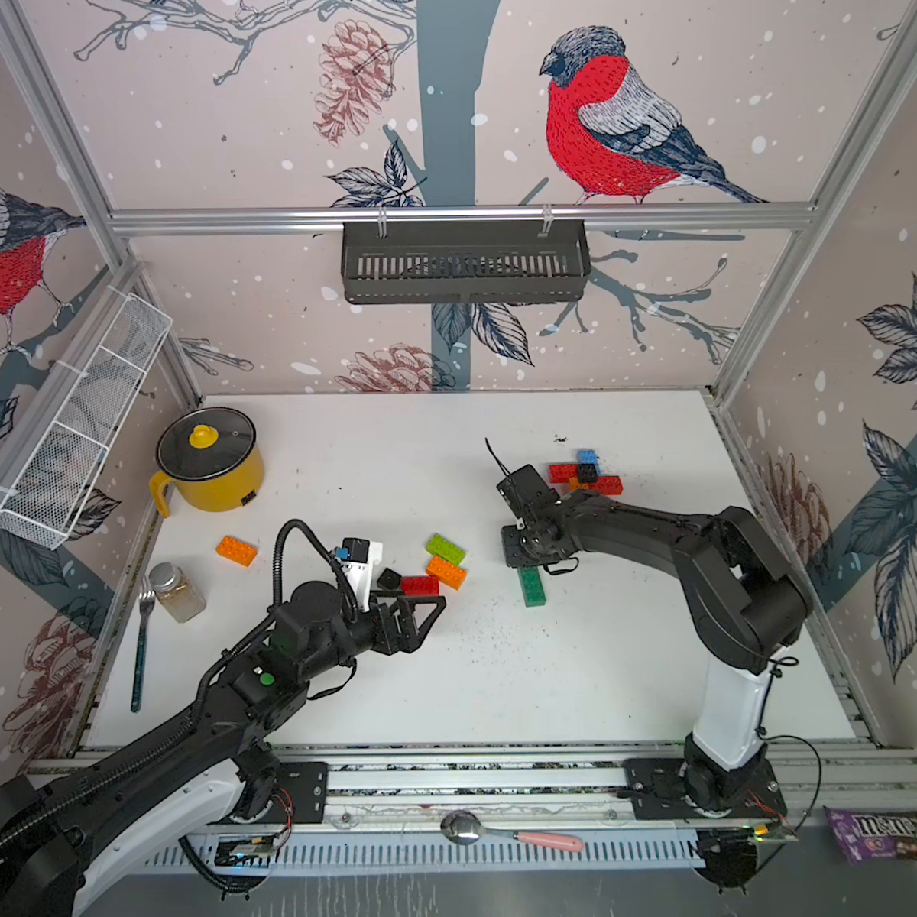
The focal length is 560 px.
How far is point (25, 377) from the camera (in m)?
0.77
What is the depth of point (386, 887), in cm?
68.6
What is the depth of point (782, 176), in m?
0.91
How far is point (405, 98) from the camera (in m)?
0.83
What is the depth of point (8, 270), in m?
0.76
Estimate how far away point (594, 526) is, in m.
0.66
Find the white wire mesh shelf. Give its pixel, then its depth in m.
(47, 484), 0.811 m
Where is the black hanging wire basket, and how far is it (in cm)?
(393, 262), 107.8 cm
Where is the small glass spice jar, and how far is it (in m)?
(176, 593), 0.853 m
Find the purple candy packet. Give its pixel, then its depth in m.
(899, 835), 0.696 m
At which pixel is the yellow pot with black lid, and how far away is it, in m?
(209, 458), 0.986 m
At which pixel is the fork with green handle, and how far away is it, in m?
(145, 601), 0.925 m
